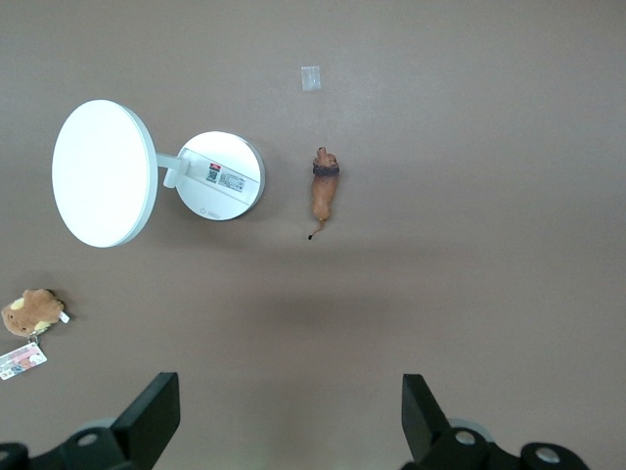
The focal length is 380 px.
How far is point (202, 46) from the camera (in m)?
0.504
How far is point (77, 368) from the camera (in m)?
0.608
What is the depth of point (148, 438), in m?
0.123
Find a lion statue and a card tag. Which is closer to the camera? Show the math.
Lion statue: pixel (324, 191), depth ≈ 48.9 cm
Card tag: pixel (22, 360), depth ≈ 60.4 cm
Depths: 48.9 < 60.4
Closer: lion statue
